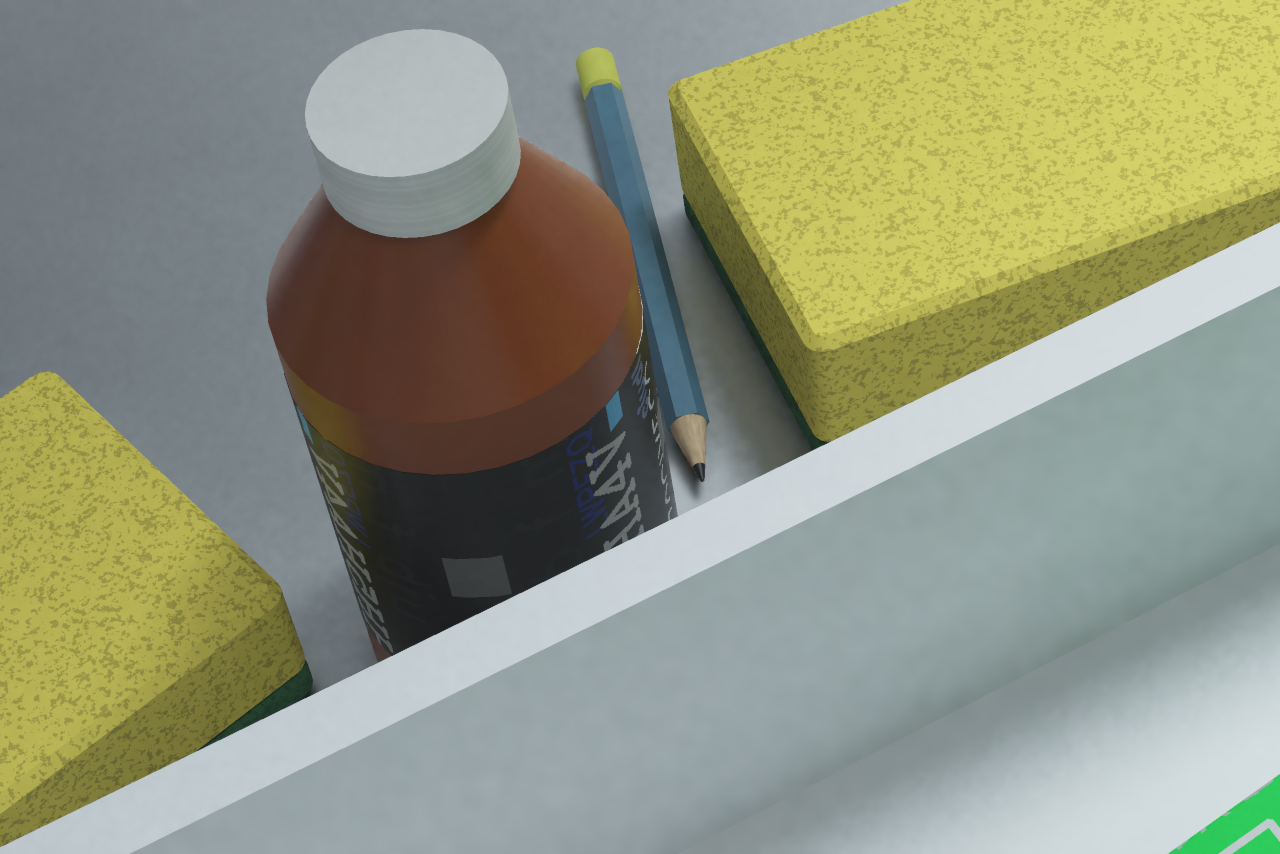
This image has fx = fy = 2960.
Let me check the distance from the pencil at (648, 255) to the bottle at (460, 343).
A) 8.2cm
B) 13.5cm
B)
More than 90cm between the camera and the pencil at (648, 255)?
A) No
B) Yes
A)
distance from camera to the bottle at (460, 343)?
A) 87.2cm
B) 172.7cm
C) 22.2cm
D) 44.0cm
D)
